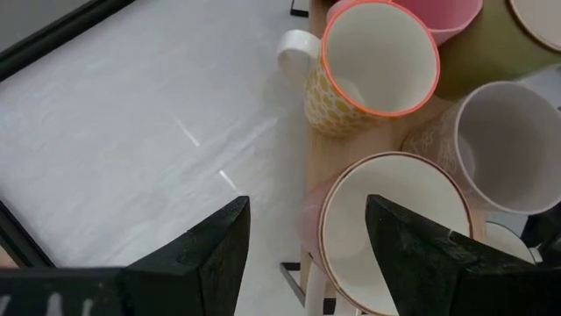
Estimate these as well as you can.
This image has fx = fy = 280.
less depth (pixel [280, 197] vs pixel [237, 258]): Pixel [237, 258]
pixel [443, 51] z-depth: 271 mm
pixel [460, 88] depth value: 285 mm
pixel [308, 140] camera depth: 288 mm
